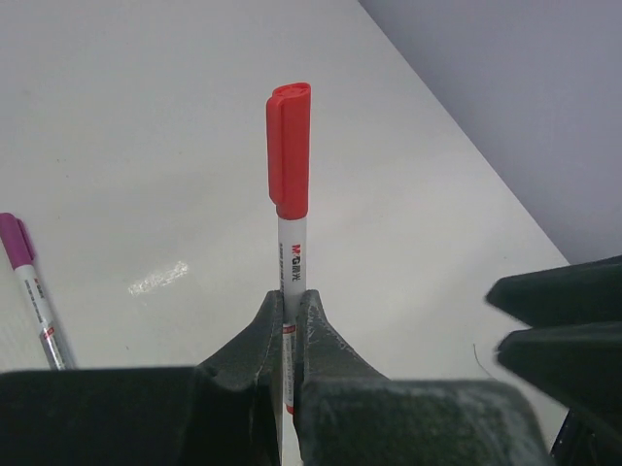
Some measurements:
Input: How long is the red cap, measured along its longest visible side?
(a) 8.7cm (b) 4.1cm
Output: (b)
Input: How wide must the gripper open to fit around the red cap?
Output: 1.2cm
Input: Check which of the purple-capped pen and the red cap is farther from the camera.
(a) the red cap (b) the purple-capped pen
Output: (b)
